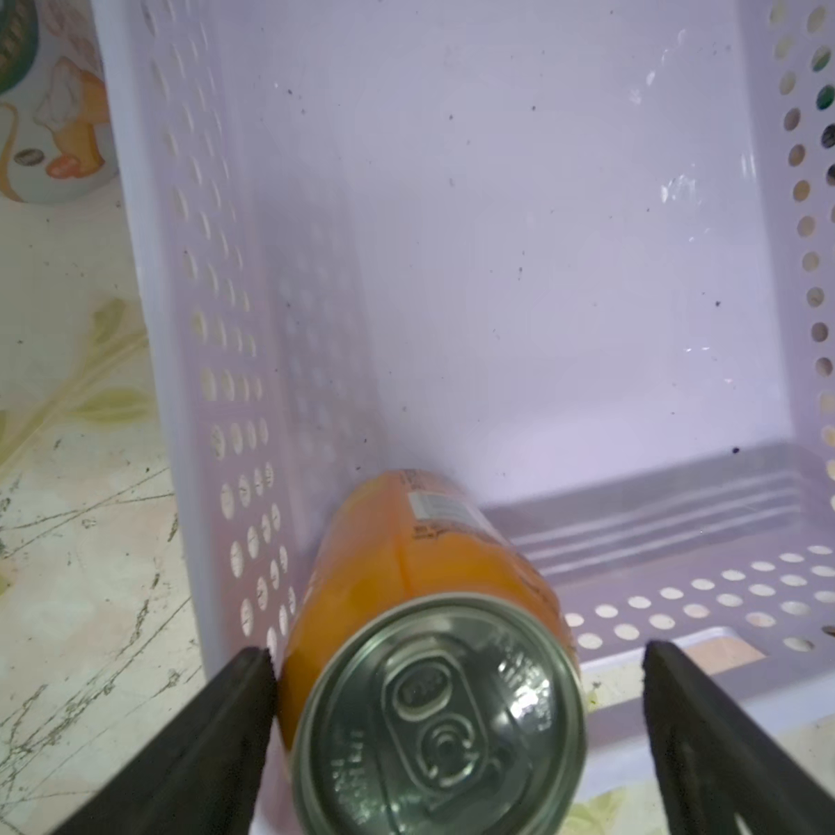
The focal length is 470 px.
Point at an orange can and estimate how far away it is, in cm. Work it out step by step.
Location: (431, 694)
Edges: (287, 651), (575, 652)
Size in the image = √((575 - 287)² + (652 - 651)²) = 288 px
Real size ≈ 5.5 cm
Depth = focal length · real size / size in the image = 470 · 5.5 / 288 = 9.0 cm
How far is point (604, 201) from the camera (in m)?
0.21
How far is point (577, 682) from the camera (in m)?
0.09
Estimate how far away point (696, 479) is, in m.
0.22
